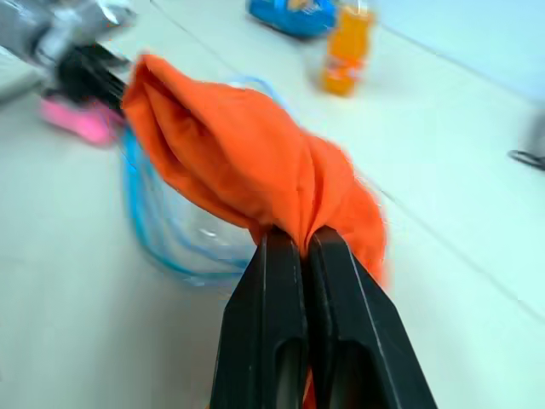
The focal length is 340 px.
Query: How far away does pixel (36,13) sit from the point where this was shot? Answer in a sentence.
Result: The z-distance from the camera to pixel (36,13) is 0.306 metres.
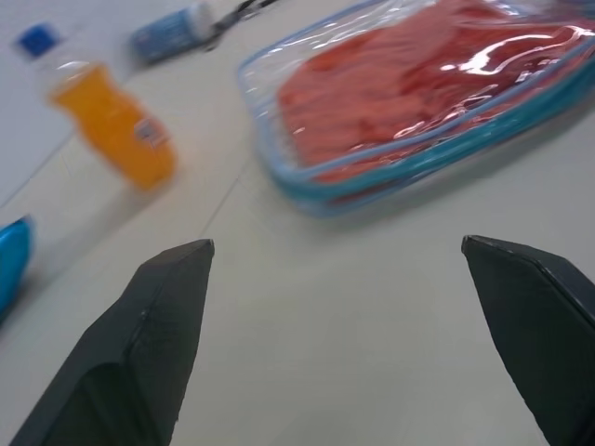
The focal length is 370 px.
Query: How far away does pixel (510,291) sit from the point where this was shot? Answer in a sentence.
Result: The z-distance from the camera to pixel (510,291) is 0.079 metres.
